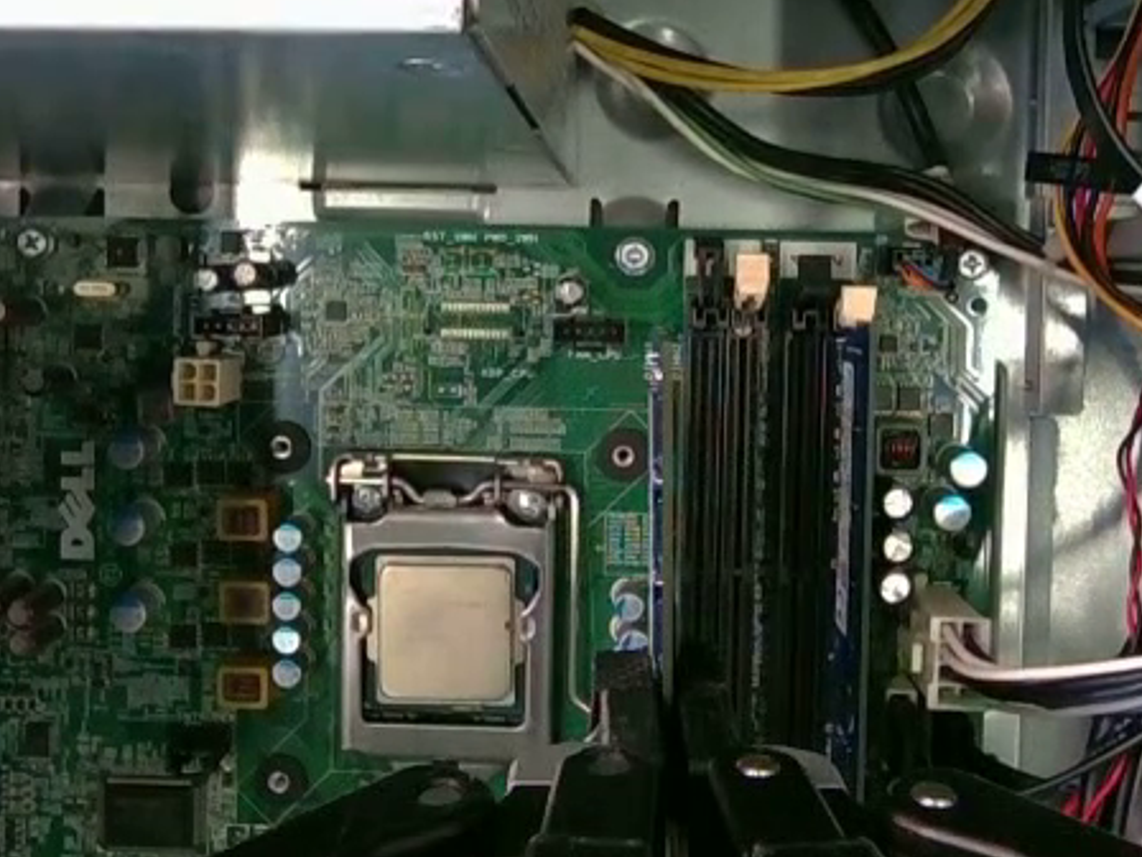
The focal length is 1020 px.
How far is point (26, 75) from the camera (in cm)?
9.9
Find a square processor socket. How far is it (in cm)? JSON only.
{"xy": [444, 610], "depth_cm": 21.5}
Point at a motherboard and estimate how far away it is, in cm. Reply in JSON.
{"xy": [281, 513], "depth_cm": 22.0}
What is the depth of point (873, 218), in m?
0.218
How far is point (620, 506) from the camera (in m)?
0.219
